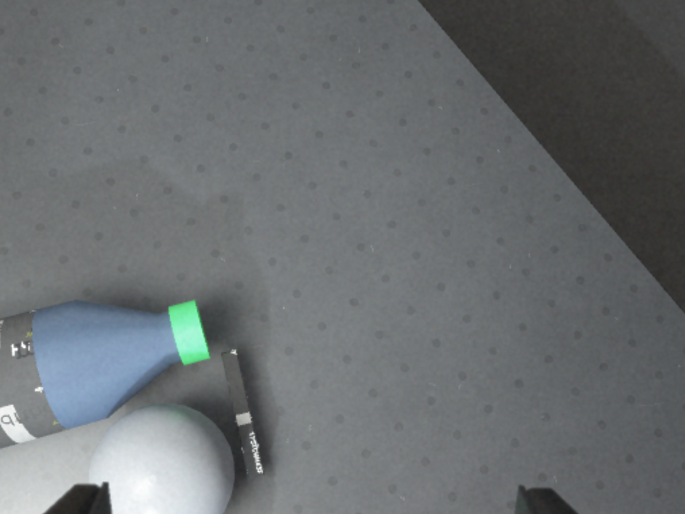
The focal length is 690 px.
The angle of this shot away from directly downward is 16°.
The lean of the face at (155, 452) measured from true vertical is 69°.
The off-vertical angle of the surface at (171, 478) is 77°.
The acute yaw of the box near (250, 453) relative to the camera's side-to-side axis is 76°.
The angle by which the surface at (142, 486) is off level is 9°.
